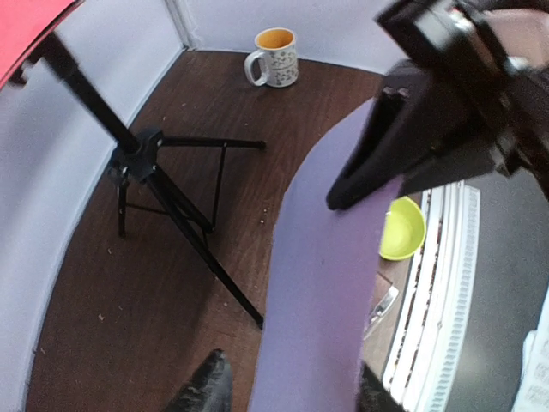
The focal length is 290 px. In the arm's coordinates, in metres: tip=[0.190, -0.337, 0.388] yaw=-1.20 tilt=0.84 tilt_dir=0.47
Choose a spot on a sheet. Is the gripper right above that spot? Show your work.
Sheet: at (324, 257)
Where the gripper would land: (308, 340)
Gap right in the picture ~ 0.016 m
Gap up in the picture ~ 0.045 m
Picture right, in the arm's axes = (cos(yaw), sin(yaw)) = (cos(-1.20), sin(-1.20)) = (0.362, -0.932)
Picture up, in the arm's axes = (-sin(yaw), cos(yaw)) = (0.932, 0.362)
Move = gap right * picture right + gap up * picture up = 0.016 * (0.362, -0.932) + 0.045 * (0.932, 0.362) = (0.048, 0.001) m
Goal = tip + move = (0.190, -0.337) + (0.048, 0.001) = (0.238, -0.336) m
Length of the move = sqrt(0.048**2 + 0.001**2) = 0.048 m
Lined up (within 0.02 m)? 0.048 >= 0.02, so no
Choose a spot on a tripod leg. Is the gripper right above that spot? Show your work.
Tripod leg: at (155, 184)
Where the gripper would land: (308, 340)
Gap right in the picture ~ -0.149 m
Gap up in the picture ~ 0.150 m
Picture right, in the arm's axes = (cos(yaw), sin(yaw)) = (cos(-1.20), sin(-1.20)) = (0.362, -0.932)
Picture up, in the arm's axes = (-sin(yaw), cos(yaw)) = (0.932, 0.362)
Move = gap right * picture right + gap up * picture up = -0.149 * (0.362, -0.932) + 0.150 * (0.932, 0.362) = (0.086, 0.193) m
Goal = tip + move = (0.190, -0.337) + (0.086, 0.193) = (0.276, -0.144) m
Length of the move = sqrt(0.086**2 + 0.193**2) = 0.211 m
Lined up (within 0.02 m)? 0.211 >= 0.02, so no
